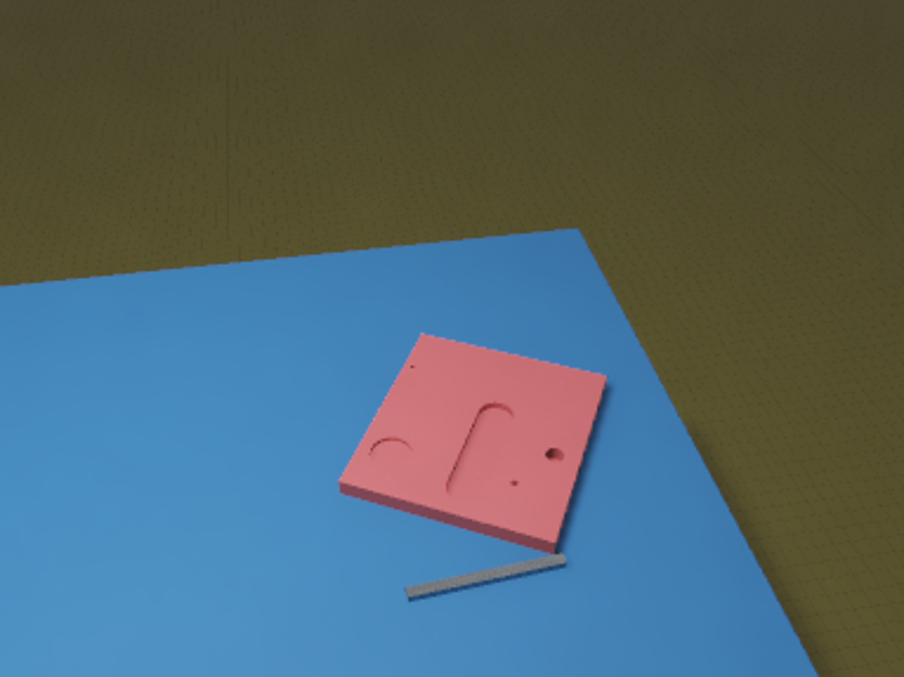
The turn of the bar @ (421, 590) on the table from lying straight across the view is 16°.
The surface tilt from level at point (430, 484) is 0°.
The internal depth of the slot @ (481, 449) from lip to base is 0.3 in.
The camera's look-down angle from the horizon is 40°.
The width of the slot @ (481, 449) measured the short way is 1.2 in.
